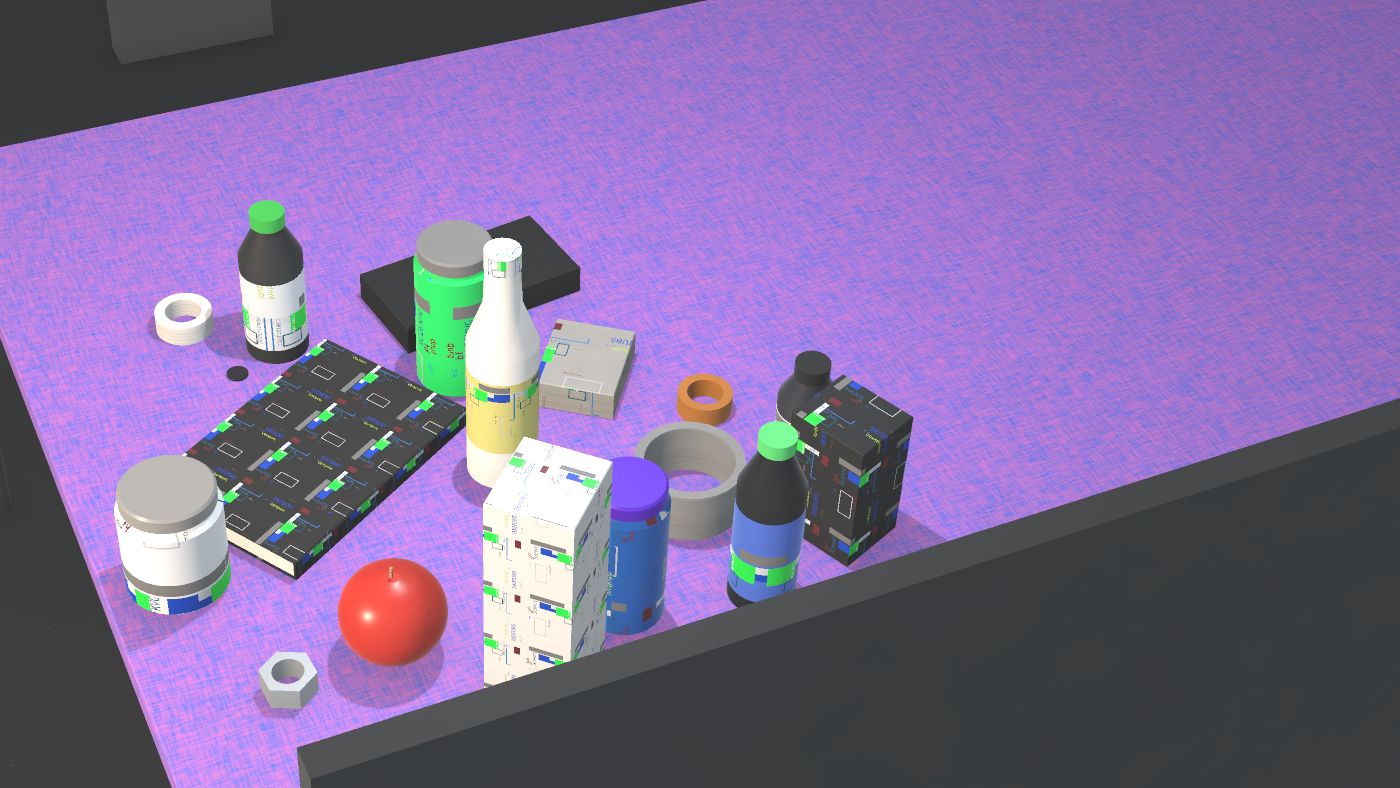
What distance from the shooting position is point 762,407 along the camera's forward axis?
198.9 centimetres

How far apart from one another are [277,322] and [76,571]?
86.1 centimetres

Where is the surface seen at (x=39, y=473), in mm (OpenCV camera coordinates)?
(-819, 99, 2807)

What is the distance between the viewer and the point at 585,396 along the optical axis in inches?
76.91

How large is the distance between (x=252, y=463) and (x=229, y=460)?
0.064 ft

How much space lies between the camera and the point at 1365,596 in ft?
4.478

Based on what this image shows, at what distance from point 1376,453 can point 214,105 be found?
1373 mm

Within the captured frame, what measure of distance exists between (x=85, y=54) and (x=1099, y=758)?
2.561m

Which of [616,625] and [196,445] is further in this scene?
[196,445]

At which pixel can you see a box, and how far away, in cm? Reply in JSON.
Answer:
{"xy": [545, 560], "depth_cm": 159.9}

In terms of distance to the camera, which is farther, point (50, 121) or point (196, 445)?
point (50, 121)

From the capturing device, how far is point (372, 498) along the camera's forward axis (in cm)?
185.7

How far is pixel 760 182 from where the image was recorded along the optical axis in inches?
88.06

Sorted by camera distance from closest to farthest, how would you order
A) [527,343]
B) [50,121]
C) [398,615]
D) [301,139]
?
[398,615], [527,343], [301,139], [50,121]

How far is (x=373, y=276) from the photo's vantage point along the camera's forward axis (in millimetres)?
2047

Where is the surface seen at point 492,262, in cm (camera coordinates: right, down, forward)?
(-16.1, -10.2, 175.4)

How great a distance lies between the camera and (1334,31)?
2.510m

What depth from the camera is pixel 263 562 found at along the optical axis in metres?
1.815
